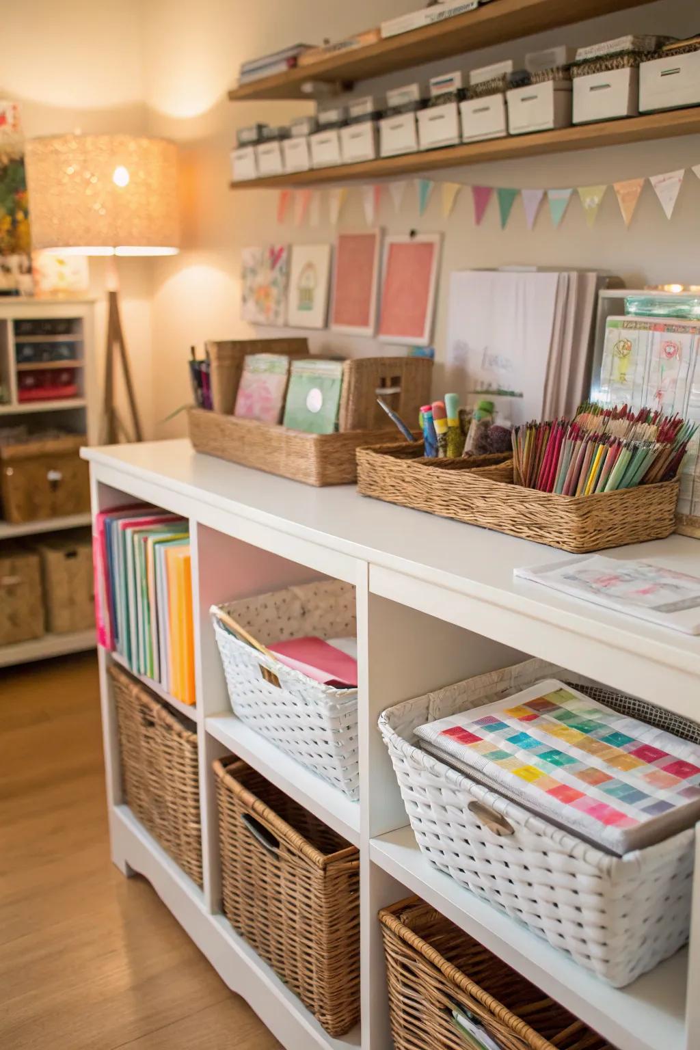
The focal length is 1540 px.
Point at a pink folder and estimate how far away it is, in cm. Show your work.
Location: (317, 660)
Edges: (268, 646), (356, 676)
Apparent span = √((356 - 268)² + (676 - 646)²) = 93 px
Physical span ≈ 14.4 cm
Distance = focal length × physical span / apparent span = 1540 × 14.4 / 93 = 238.5 cm
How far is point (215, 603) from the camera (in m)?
2.503
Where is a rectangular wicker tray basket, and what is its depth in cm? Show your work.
Location: (517, 501)
Edges: (360, 472), (675, 526)
Apparent span = √((675 - 360)² + (526 - 472)²) = 320 px
Physical span ≈ 42.7 cm
Distance = focal length × physical span / apparent span = 1540 × 42.7 / 320 = 205.5 cm
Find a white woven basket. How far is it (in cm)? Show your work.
Location: (296, 693)
Edges: (268, 595), (353, 798)
Apparent span = √((353 - 268)² + (798 - 595)²) = 220 px
Physical span ≈ 33.5 cm
Distance = focal length × physical span / apparent span = 1540 × 33.5 / 220 = 234.5 cm
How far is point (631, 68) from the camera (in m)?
2.145
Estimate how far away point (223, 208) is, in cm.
349.6
